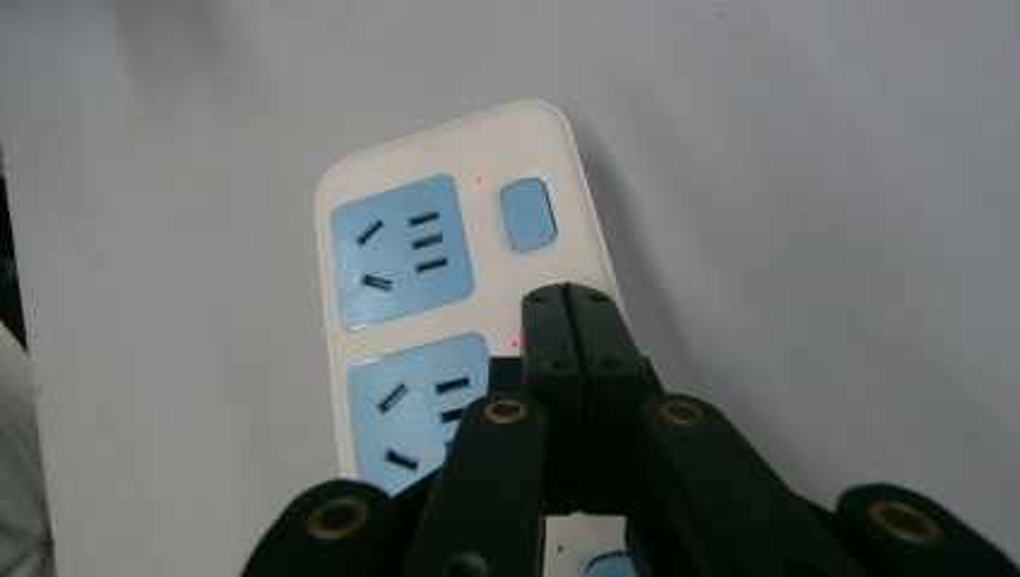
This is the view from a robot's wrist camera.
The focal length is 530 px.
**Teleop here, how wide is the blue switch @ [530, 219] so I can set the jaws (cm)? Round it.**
Something like 1 cm.

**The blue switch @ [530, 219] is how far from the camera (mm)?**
The blue switch @ [530, 219] sits about 123 mm away.

